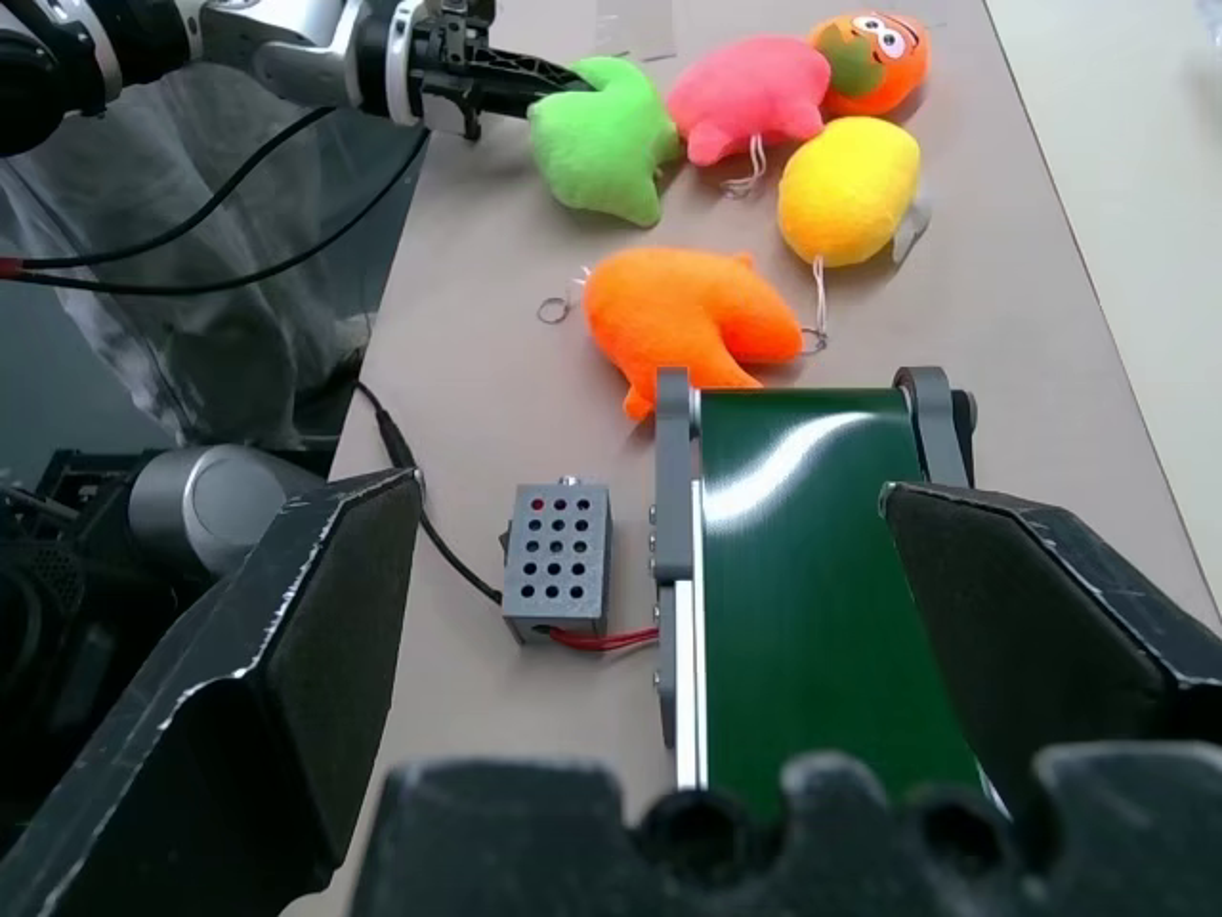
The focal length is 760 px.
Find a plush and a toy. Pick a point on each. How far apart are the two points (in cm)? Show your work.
Plush: at (663, 306), depth: about 35.5 cm
Toy: at (875, 52), depth: about 44.9 cm
Offset in the image plane: about 21.7 cm
Depth offset = 44.9 - 35.5 = 9.4 cm
Distance = sqrt(offset in the image plane^2 + depth offset^2) = sqrt(21.7^2 + 9.4^2) = 23.6 cm
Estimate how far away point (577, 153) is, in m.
0.42
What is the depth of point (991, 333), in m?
0.39
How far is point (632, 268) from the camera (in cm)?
36.7
